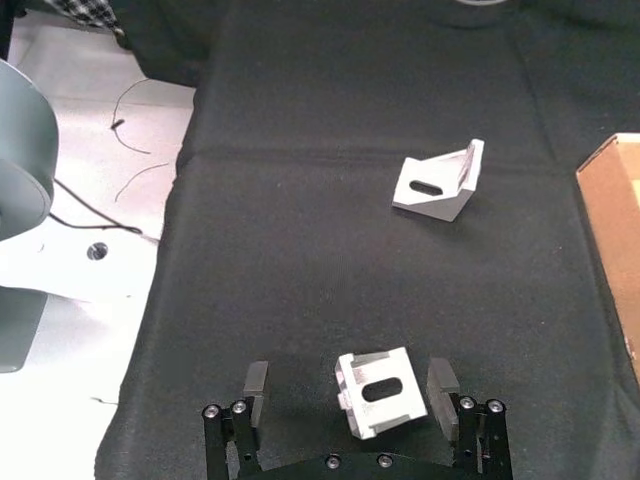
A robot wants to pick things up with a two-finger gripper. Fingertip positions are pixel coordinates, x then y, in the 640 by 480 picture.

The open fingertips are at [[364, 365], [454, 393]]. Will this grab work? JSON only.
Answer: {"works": false, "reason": "finger_hits_object"}

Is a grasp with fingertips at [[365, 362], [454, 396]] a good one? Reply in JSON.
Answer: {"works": false, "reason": "finger_hits_object"}

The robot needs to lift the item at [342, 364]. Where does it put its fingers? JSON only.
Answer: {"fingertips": [[349, 321], [406, 463]]}

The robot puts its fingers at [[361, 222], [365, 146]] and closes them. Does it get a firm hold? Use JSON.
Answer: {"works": false, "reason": "misses"}

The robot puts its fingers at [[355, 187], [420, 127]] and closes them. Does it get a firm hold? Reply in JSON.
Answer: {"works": false, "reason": "misses"}

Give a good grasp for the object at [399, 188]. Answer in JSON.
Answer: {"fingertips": [[395, 171], [497, 201]]}

